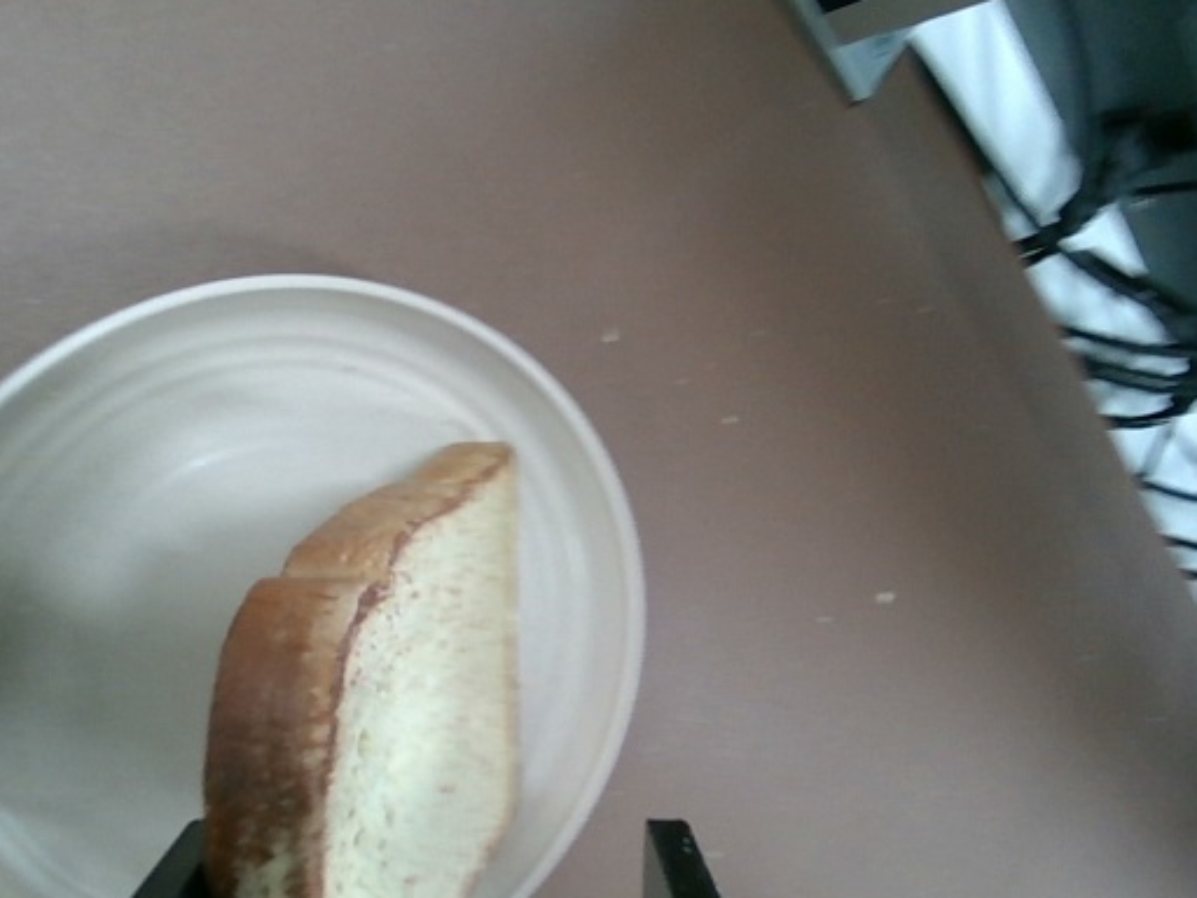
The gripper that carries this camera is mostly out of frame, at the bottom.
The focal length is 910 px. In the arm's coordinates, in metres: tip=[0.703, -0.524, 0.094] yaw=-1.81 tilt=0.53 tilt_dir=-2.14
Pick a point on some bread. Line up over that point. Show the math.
Bread: pixel (361, 772)
Going straight down, the gripper lands at: (415, 826)
Offset right in the picture ≈ -0.015 m
Offset up in the picture ≈ 0.023 m
Picture right, in the arm's axes = (cos(yaw), sin(yaw)) = (cos(-1.81), sin(-1.81)) = (-0.237, -0.972)
Picture up, in the arm's axes = (-sin(yaw), cos(yaw)) = (0.972, -0.237)
Move = offset right × picture right + offset up × picture up = -0.015 × (-0.237, -0.972) + 0.023 × (0.972, -0.237) = (0.026, 0.009) m
Goal = tip + move = (0.703, -0.524) + (0.026, 0.009) = (0.729, -0.515) m
Distance to move = √(0.026² + 0.009²) = 0.028 m
Lined up before moving (within 0.02 m)? 0.028 ≥ 0.02, so no
